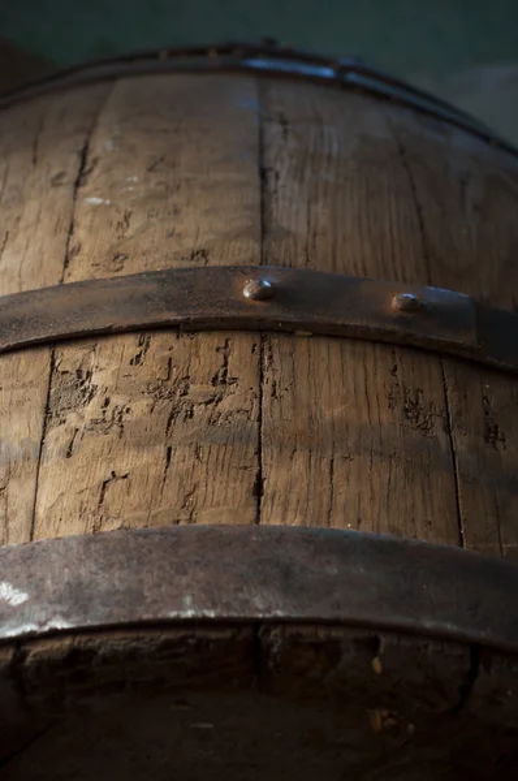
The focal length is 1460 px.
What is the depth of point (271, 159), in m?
1.087
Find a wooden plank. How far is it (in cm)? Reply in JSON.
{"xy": [348, 387], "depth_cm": 91.9}
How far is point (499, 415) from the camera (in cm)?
93.6
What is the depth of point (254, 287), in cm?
94.2
